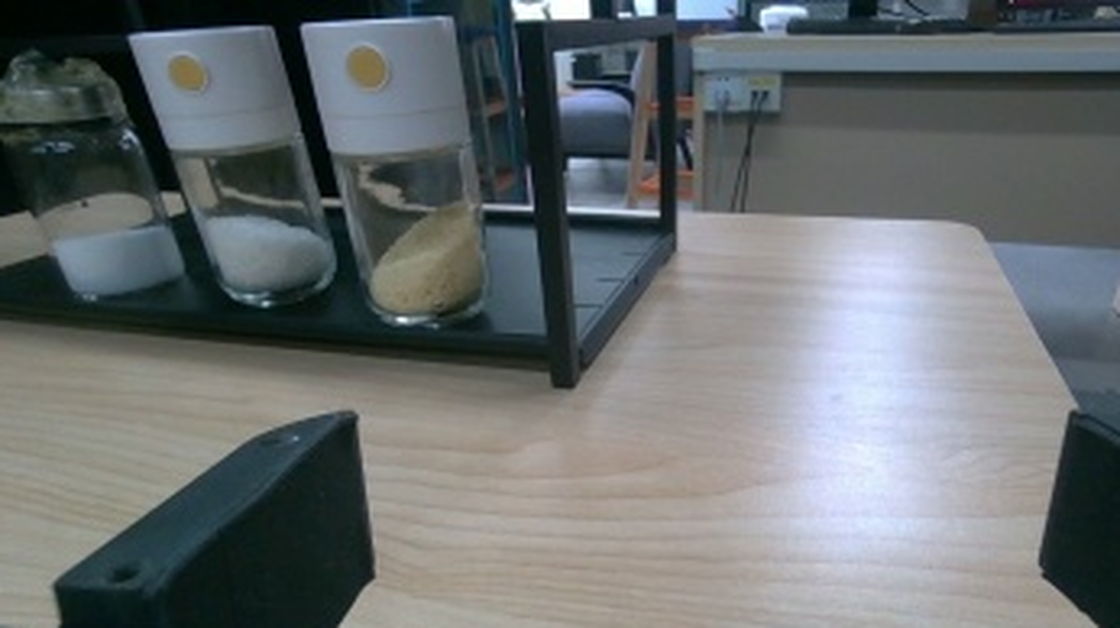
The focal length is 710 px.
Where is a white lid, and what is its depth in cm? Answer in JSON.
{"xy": [383, 59], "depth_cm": 26.5}
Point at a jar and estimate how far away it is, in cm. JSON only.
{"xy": [53, 105], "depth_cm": 34.0}
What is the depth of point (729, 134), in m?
1.605
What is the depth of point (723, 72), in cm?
154.8
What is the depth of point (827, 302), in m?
0.380
